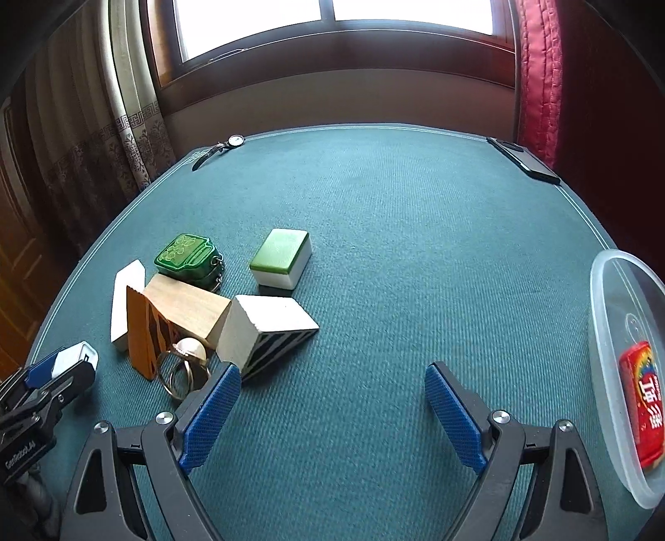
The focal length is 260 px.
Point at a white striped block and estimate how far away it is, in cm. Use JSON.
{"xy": [266, 333], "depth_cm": 11.7}
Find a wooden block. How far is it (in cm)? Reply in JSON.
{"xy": [187, 308], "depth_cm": 14.8}
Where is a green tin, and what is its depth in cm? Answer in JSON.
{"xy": [189, 259], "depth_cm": 16.8}
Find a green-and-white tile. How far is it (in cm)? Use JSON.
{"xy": [282, 258], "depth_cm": 15.8}
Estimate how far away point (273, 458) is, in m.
0.103
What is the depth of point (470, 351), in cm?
12.8
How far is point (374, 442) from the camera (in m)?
0.105
